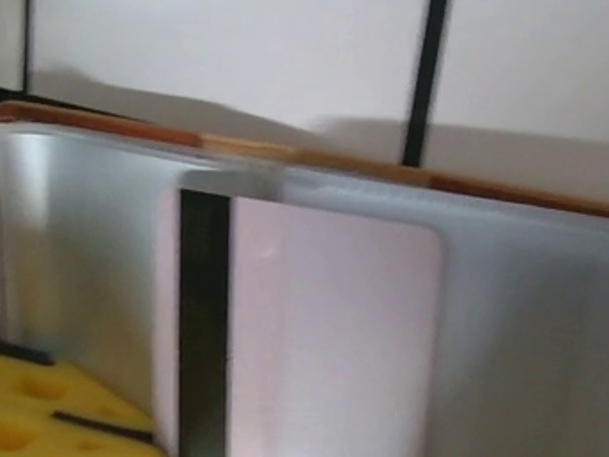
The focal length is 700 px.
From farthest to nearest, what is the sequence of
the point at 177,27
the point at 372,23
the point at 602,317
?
the point at 177,27 > the point at 372,23 > the point at 602,317

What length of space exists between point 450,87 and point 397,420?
50 mm

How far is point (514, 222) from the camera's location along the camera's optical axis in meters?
0.09

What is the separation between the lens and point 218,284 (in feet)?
0.38

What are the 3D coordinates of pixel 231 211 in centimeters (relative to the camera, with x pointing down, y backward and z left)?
(-0.3, -11.2, 1.1)

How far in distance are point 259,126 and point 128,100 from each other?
34 mm

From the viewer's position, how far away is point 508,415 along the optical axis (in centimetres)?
9.3

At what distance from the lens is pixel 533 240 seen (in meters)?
0.09

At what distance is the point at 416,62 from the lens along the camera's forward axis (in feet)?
0.34

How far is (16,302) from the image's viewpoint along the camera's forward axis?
0.16 meters

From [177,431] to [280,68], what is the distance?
0.218 feet

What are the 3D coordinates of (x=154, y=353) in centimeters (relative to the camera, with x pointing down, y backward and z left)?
(2.3, -13.2, 2.8)

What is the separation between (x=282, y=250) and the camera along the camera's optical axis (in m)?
0.11

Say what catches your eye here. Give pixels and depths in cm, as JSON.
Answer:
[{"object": "pale credit card", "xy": [333, 356], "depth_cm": 10.6}]

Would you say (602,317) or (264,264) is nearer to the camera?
(602,317)

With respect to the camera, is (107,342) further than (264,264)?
Yes

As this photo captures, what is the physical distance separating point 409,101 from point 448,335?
0.04 metres

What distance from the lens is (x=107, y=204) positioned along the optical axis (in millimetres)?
137
